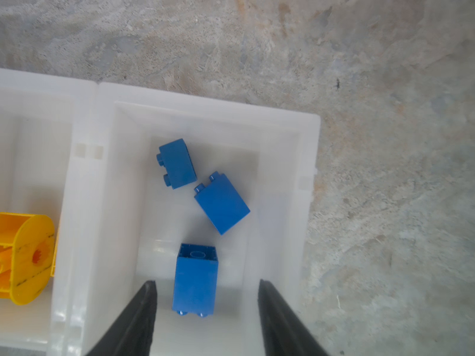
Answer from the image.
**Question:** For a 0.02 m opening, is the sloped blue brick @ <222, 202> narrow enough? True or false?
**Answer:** false

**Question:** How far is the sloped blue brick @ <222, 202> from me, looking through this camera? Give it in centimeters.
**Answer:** 16.7 cm

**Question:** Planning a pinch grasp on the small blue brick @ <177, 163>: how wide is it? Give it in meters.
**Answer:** 0.020 m

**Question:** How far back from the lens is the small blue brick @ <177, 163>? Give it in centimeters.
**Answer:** 15.1 cm

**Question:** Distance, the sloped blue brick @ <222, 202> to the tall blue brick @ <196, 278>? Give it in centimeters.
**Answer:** 5.9 cm

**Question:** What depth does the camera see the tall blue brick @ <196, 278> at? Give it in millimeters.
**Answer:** 152 mm

